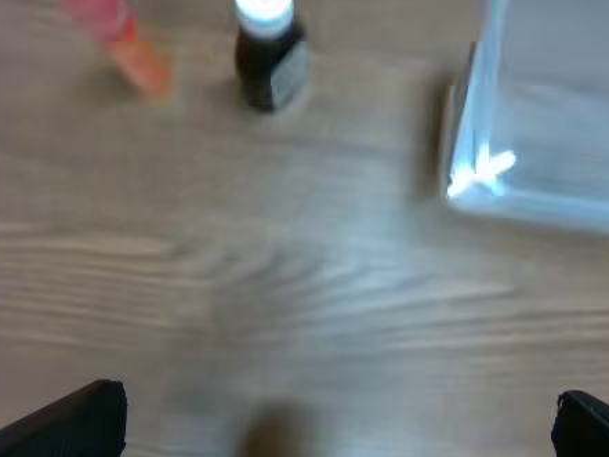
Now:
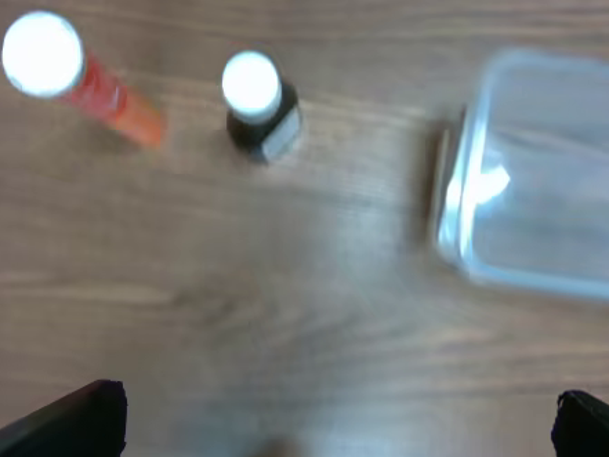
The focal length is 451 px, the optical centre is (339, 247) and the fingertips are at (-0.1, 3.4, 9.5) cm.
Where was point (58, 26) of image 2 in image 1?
out of view
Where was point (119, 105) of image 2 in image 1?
[125, 28]
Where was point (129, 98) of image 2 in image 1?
[136, 25]
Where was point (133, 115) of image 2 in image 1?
[138, 55]
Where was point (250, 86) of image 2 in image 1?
out of view
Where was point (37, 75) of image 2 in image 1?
out of view
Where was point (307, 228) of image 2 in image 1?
[312, 178]
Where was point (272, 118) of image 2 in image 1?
[282, 39]
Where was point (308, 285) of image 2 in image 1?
[314, 235]
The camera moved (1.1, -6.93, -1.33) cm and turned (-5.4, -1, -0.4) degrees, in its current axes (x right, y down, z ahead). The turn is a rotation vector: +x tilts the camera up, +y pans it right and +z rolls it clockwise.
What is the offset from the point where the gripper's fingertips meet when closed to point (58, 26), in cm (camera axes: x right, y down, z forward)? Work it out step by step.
Same point in image 1: out of view, so can't triangulate
Estimated depth ≈ 20.2 cm
Right of the camera ≈ -12.8 cm
Down from the camera ≈ -10.0 cm
From the fingertips = (right, down, depth) − fingertips = (-12.8, -10.0, 20.2) − (-0.1, 3.4, 9.5) = (-12.7, -13.4, 10.7) cm
Between the fingers? no
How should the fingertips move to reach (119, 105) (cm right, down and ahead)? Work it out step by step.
Same point in image 1: (125, 28)
Lens distortion: small
With the camera's turn undone = (125, 28) rotated by (5.4, 1, 0.4) degrees = (125, -27)
Shift in y = -27 − 105 = -132 px
Pixels from centre = -27 − 247 = -274 px
Depth = (focal length × move down − pixels from centre × move ahead) / shift = (451 × (-6.93) − (-274) × (-1.33)) / (-132) = (-3125.43 − 364.42) / (-132) = -3489.85 / (-132) = 26.4 cm
Right of the camera ≈ -13.0 cm
Down from the camera ≈ -8.4 cm
From the fingertips = (right, down, depth) − fingertips = (-13.0, -8.4, 26.4) − (-0.1, 3.4, 9.5) = (-12.9, -11.8, 16.9) cm
Between the fingers? no
